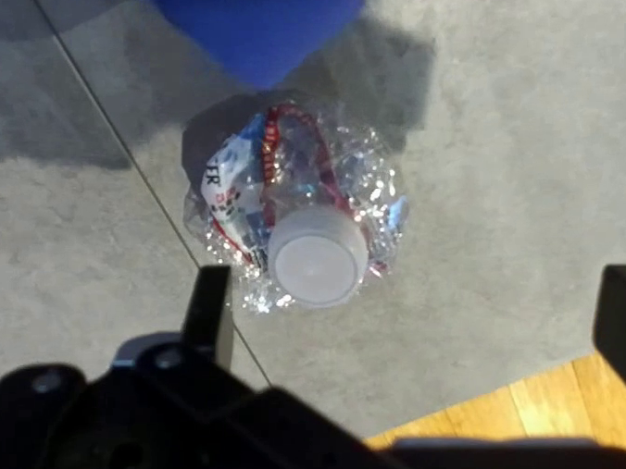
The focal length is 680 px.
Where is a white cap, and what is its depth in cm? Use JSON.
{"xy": [318, 253], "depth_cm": 19.0}
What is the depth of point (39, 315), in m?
0.255
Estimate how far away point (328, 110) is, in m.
0.215
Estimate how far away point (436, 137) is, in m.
0.237
